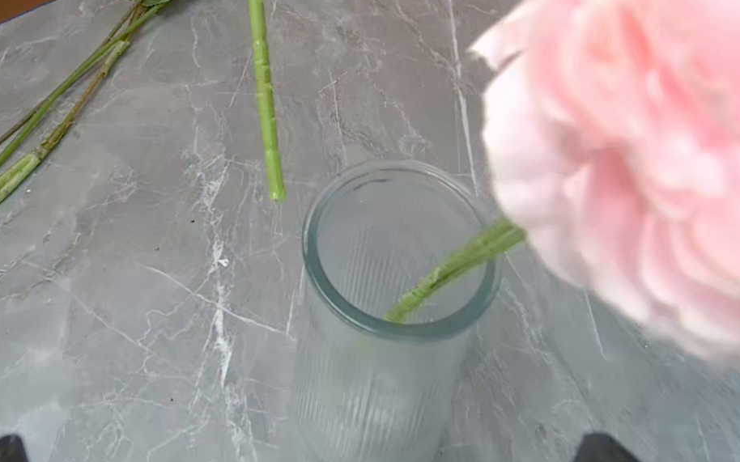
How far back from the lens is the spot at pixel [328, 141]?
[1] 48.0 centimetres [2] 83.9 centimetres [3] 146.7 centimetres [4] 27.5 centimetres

1

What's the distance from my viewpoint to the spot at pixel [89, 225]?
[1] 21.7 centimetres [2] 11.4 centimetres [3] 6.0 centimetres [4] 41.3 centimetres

4

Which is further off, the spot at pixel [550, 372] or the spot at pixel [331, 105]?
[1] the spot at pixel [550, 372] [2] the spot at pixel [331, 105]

2

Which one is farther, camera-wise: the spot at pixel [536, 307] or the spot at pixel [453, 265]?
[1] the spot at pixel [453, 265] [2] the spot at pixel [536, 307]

2

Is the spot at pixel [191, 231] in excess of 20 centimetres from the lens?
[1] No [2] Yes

2

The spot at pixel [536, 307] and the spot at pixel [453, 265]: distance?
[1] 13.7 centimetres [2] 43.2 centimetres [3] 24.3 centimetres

3

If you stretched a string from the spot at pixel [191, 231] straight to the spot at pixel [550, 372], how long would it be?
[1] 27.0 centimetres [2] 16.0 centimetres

1

